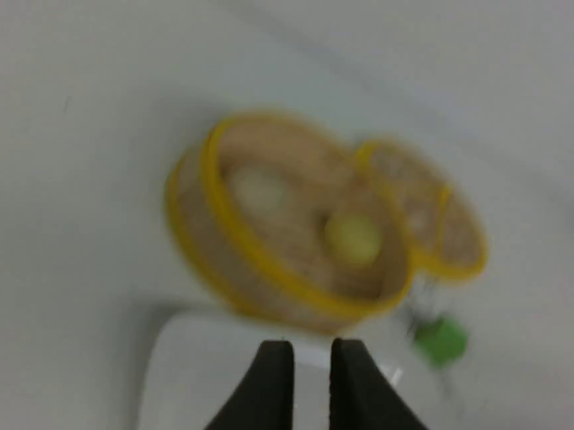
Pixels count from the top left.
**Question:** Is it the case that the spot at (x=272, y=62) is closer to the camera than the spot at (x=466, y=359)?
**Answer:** Nope

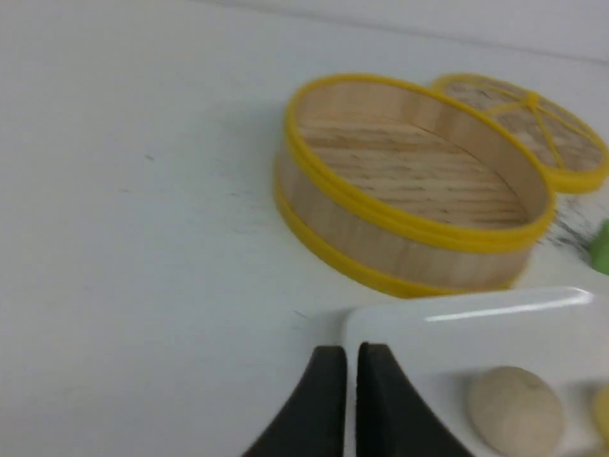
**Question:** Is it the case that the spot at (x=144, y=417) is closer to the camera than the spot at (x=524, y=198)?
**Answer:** Yep

